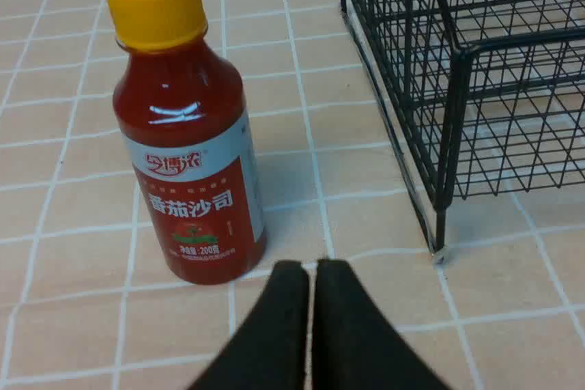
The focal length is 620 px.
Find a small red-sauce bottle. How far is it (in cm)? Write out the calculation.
Location: (186, 130)
Edge pixels: (112, 99), (241, 80)
Apparent size = √((241 - 112)² + (99 - 80)²) = 130 px
Real size ≈ 4.8 cm
Distance from the camera = focal length × real size / apparent size = 620 × 4.8 / 130 = 22.9 cm
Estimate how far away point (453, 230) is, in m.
0.30
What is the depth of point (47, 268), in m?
0.30
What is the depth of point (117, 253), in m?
0.30
